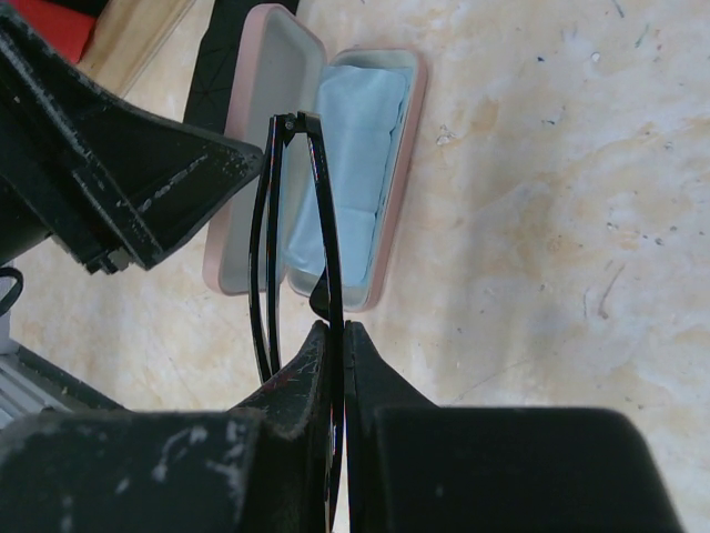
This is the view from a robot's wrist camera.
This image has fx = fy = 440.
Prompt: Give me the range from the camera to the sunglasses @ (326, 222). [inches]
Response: 4.6

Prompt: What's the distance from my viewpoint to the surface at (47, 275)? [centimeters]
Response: 56.3

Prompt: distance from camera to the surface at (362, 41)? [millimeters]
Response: 288

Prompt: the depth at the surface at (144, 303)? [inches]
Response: 16.9

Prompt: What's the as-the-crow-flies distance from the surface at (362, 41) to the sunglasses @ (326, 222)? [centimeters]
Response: 22.1

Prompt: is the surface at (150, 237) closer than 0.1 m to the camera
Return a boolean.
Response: false

